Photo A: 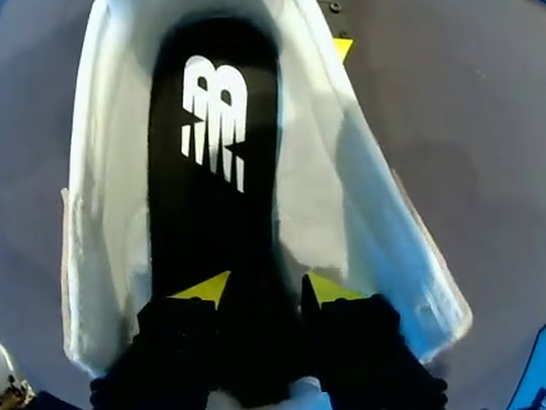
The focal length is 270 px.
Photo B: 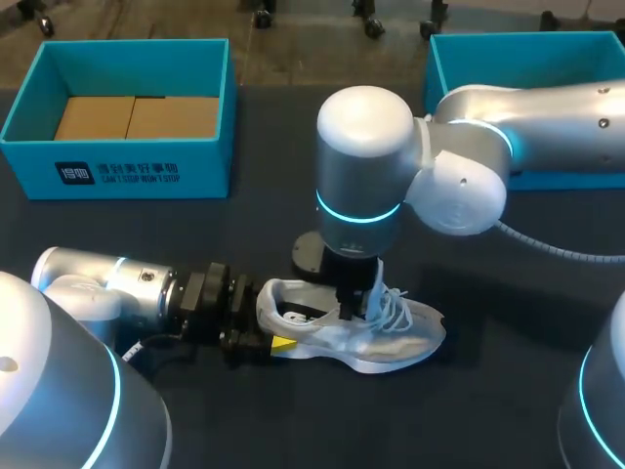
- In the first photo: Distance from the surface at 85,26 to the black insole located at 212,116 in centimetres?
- That's roughly 15.9 cm.
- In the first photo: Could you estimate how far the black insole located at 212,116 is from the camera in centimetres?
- Somewhere near 10.9 cm.
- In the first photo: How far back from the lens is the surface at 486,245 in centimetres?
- Estimated at 15.9 cm.
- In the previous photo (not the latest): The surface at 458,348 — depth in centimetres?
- I'd estimate 16.8 cm.
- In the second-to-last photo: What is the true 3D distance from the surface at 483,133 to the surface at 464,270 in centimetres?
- About 10.2 cm, straight-line.
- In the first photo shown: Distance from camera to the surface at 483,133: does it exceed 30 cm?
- no
